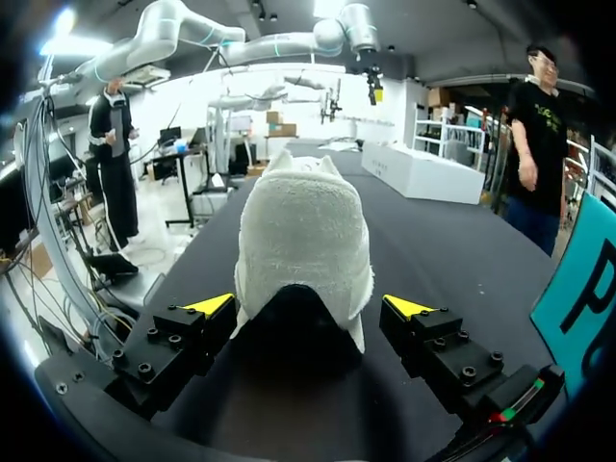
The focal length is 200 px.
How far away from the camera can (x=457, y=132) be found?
8.956ft

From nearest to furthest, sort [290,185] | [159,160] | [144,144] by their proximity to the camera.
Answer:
[290,185] < [159,160] < [144,144]

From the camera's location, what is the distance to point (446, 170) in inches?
16.39

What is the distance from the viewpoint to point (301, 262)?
0.075 meters

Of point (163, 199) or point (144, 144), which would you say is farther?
point (144, 144)

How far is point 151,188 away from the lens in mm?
3246

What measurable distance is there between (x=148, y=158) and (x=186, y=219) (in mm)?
3964

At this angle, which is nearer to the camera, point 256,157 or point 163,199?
point 163,199

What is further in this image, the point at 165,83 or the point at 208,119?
the point at 165,83

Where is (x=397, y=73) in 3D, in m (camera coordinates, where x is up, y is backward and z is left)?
(3.658, -3.491, -2.102)

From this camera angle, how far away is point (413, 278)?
0.195 m

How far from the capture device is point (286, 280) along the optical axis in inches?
2.94

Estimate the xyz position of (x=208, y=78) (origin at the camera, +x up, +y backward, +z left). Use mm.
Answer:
(3490, -3391, 2376)

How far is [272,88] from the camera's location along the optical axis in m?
1.249

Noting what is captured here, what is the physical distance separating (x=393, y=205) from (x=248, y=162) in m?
4.391

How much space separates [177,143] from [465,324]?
7.066ft

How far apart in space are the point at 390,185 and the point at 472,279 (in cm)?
38.9

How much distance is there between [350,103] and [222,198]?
3542 millimetres

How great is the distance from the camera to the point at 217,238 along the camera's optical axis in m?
0.257

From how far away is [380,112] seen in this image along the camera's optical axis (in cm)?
386.9

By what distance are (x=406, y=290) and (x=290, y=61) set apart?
15.818ft

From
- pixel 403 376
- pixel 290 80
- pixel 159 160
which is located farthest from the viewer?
pixel 159 160

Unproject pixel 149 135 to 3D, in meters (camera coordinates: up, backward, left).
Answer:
(2.404, -3.691, 4.181)
